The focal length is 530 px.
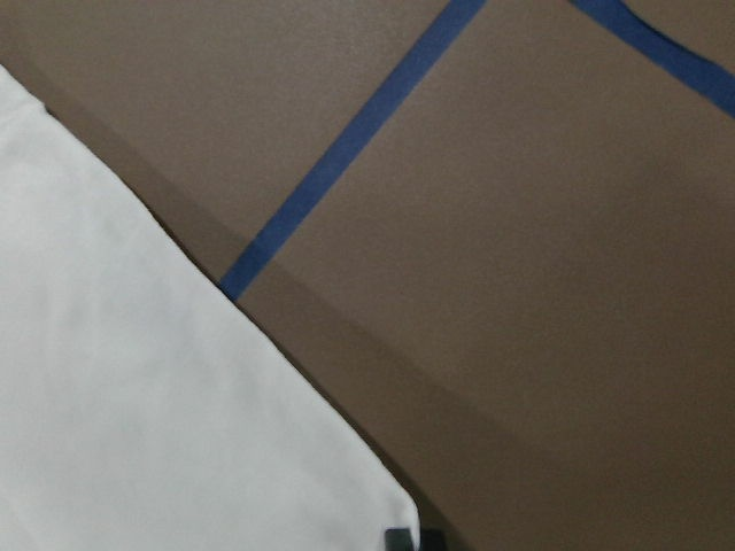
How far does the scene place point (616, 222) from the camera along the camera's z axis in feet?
0.547

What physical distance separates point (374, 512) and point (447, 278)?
0.080 m

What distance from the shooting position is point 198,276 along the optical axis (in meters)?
0.202

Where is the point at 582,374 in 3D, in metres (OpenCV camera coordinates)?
(0.067, 0.032, 0.168)

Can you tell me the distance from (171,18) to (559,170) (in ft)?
0.531

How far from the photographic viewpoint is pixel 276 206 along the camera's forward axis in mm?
198

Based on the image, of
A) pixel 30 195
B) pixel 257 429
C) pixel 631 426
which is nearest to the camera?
pixel 631 426

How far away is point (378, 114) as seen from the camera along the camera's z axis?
0.188 metres

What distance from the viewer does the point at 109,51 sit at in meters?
0.220

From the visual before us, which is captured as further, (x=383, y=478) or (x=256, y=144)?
(x=256, y=144)

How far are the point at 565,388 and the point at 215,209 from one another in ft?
0.461

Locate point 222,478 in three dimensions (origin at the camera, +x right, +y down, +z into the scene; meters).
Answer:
(-0.053, 0.074, 0.193)

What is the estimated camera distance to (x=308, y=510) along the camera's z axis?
181mm

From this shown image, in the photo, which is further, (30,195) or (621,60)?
(30,195)

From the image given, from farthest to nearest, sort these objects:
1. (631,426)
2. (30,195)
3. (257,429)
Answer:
(30,195), (257,429), (631,426)

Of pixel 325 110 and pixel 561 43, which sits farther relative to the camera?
pixel 325 110

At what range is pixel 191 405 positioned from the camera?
0.199m

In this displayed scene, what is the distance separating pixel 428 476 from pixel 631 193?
0.113 metres

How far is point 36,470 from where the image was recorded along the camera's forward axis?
21.9 centimetres

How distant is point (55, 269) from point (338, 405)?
0.434ft

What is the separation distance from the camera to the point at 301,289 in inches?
7.62

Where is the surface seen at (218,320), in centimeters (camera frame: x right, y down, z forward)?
(-5.6, 1.8, 19.8)
